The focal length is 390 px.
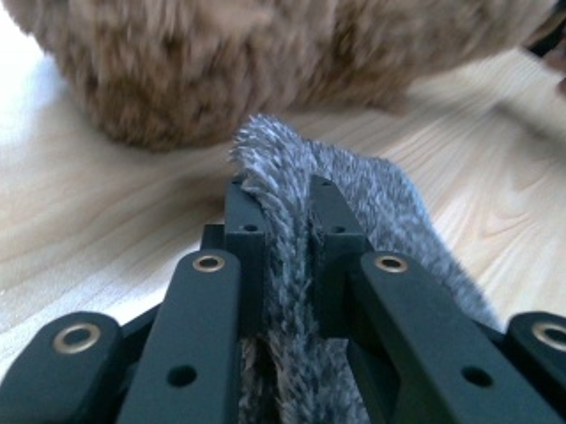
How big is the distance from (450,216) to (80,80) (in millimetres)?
213

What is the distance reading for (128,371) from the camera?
2.44 inches

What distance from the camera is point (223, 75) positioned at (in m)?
0.165

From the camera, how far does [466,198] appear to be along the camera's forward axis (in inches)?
10.03

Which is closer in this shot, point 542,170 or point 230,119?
point 230,119

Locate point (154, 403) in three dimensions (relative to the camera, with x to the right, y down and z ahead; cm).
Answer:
(-1.6, 2.3, 4.5)

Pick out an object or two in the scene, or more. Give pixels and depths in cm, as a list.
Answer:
- bear (232,60): 16.1 cm

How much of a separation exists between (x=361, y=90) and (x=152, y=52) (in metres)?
0.156

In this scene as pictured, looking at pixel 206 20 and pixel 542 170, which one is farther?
pixel 542 170

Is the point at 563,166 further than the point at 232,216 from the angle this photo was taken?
Yes

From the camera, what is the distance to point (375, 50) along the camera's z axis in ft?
0.729

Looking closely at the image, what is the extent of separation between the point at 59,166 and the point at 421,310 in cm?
16.5

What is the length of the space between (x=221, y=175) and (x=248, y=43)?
6.6 centimetres

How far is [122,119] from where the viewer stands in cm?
17.1

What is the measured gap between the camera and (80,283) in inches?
5.47

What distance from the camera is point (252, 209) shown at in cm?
9.3

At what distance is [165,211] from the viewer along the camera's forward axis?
171 mm

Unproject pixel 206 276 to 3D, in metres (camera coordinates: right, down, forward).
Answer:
(-0.014, 0.012, 0.071)
